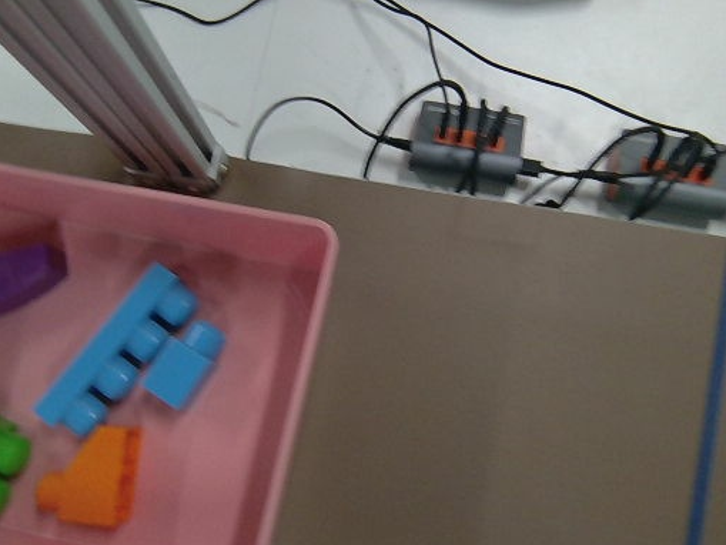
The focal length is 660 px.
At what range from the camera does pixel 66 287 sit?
477 millimetres

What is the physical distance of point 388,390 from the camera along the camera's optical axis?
45.5 centimetres

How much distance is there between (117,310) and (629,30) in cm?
51.3

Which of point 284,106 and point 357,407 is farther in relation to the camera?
point 284,106

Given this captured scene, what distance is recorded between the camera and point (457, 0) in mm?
632

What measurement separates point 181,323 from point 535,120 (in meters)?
0.36

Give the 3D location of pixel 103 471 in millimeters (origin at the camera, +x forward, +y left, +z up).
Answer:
(418, 168, -129)

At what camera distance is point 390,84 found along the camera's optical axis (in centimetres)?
61.8

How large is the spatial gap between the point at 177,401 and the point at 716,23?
1.895ft

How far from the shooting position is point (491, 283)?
0.47 meters

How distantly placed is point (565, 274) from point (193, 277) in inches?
10.46

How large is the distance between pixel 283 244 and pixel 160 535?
21.5cm

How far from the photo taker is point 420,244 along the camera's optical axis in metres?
0.48

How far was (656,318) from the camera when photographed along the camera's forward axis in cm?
46.1

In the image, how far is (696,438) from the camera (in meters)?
0.44

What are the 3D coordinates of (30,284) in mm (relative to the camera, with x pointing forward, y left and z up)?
(445, 228, -8)

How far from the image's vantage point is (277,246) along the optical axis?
1.414 feet

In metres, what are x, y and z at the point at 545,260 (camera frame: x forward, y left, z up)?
(0.471, -0.129, 0.008)

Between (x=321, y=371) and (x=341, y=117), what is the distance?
261mm

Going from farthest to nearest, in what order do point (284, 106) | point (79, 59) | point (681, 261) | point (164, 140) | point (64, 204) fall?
point (284, 106), point (681, 261), point (64, 204), point (164, 140), point (79, 59)

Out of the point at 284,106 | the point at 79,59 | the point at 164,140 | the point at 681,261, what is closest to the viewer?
the point at 79,59

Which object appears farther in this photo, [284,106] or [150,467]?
[284,106]
